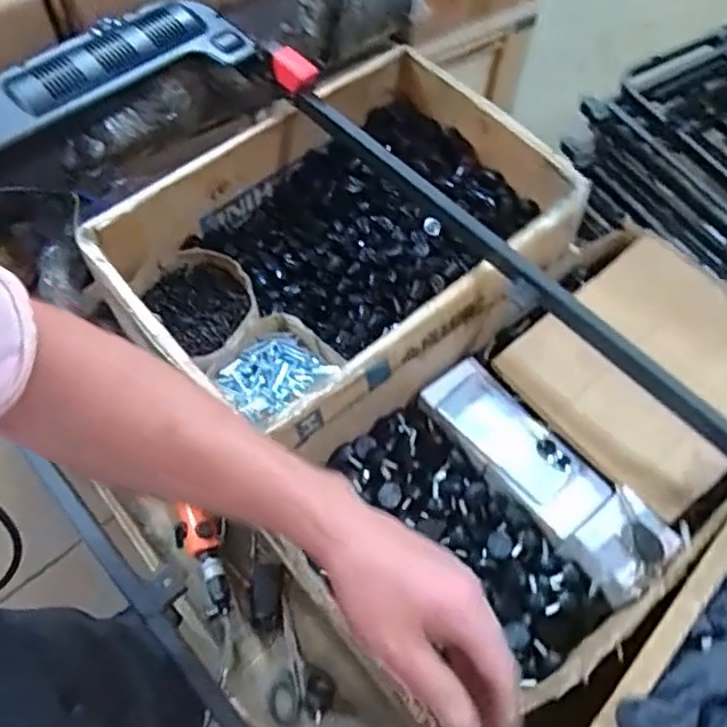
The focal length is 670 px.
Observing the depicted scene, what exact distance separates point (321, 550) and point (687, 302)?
22.02 inches

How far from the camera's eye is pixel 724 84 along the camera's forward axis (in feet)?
5.46

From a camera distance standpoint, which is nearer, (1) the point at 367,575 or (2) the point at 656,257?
(1) the point at 367,575

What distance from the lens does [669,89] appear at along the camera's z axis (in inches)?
65.71

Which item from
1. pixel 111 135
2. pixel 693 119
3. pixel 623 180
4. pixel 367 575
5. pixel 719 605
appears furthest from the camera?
pixel 693 119

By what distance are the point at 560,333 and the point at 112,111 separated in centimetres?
60.9

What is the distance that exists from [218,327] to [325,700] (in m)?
0.45

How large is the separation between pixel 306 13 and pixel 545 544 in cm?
79.6

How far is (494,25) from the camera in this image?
47.99 inches

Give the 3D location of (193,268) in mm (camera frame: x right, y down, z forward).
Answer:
(-221, -124, 882)

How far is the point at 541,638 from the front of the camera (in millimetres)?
661

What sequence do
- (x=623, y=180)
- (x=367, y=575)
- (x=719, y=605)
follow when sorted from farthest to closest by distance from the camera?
(x=623, y=180)
(x=719, y=605)
(x=367, y=575)

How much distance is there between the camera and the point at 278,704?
0.72 metres

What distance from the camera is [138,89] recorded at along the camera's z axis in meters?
0.86

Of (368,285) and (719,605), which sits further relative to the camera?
(368,285)

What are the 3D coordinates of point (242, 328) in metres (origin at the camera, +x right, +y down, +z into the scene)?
(-0.140, -0.040, 0.786)

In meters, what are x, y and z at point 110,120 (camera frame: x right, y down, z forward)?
(-0.317, -0.304, 0.855)

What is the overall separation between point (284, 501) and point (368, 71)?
717mm

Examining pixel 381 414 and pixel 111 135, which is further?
pixel 111 135

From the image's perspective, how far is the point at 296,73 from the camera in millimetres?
809

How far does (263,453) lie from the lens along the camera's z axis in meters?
0.43

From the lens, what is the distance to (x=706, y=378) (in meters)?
0.73

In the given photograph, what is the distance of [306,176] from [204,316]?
0.26 m
